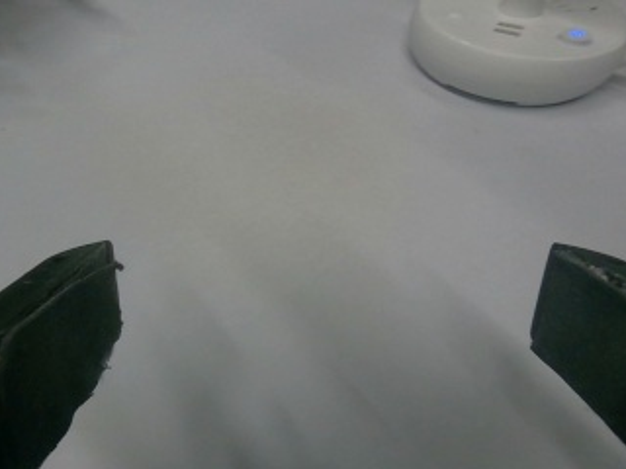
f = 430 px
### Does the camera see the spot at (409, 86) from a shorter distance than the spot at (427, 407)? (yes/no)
No

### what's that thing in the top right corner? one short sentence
it's a white, rounded base of some device, with a small glowing blue light on it.

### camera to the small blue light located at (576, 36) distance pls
Looks like 233 millimeters.

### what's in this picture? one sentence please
a mostly empty pale surface seen between two dark gripper fingers, with part of a white device near the back.

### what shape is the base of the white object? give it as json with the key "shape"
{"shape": "round"}

